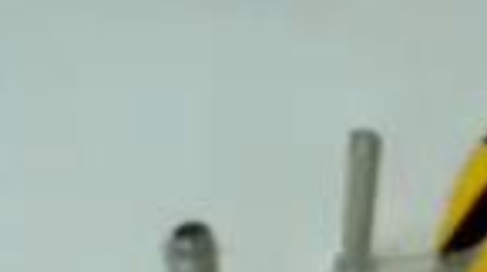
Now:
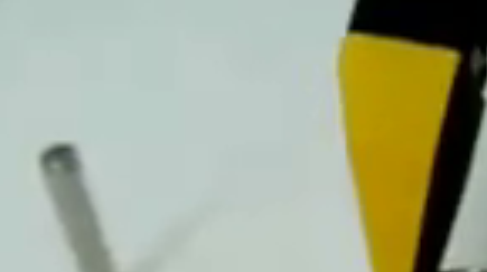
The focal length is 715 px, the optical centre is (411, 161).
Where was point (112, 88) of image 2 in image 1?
[374, 104]
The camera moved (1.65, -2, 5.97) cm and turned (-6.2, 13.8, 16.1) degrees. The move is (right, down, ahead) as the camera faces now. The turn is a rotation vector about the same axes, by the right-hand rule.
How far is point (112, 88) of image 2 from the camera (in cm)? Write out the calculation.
Same point in image 1: (374, 104)
Lens distortion: too large to triangulate
Depth by eye ≈ 34.3 cm
